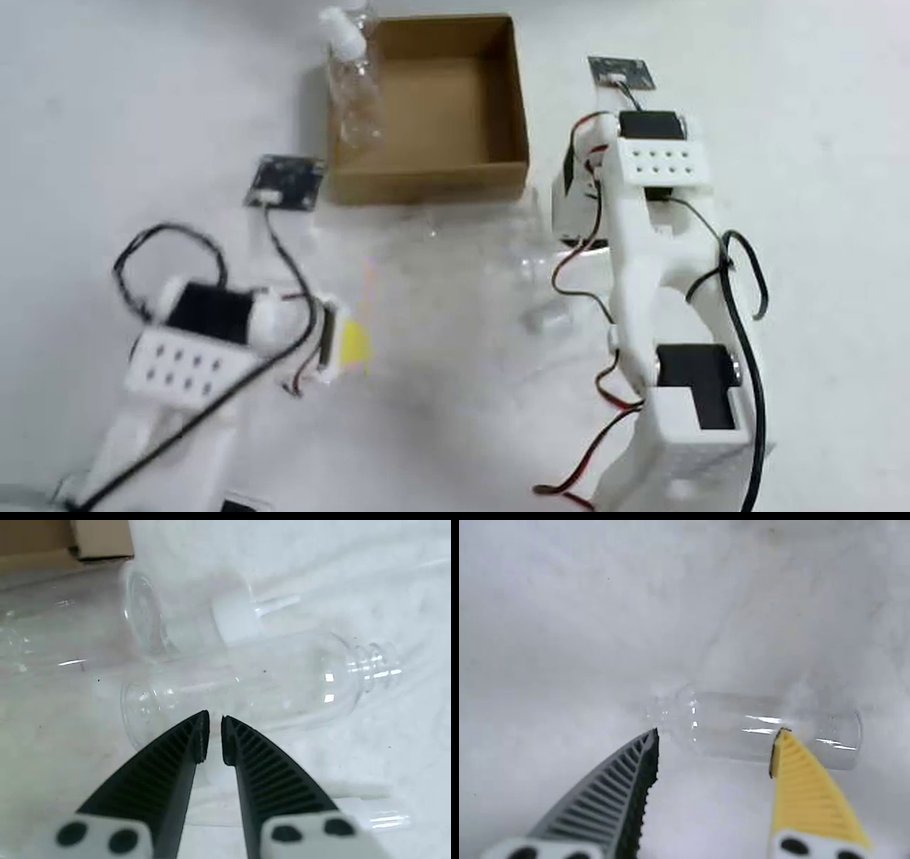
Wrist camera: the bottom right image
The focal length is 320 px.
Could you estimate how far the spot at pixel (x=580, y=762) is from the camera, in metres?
About 0.193 m
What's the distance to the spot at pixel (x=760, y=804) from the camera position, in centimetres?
About 20.2 cm
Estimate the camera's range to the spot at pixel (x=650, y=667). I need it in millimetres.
About 185 mm
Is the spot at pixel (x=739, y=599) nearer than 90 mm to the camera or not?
No
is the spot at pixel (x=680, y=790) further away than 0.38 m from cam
No
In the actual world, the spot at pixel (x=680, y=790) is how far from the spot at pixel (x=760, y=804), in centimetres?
About 5.2 cm
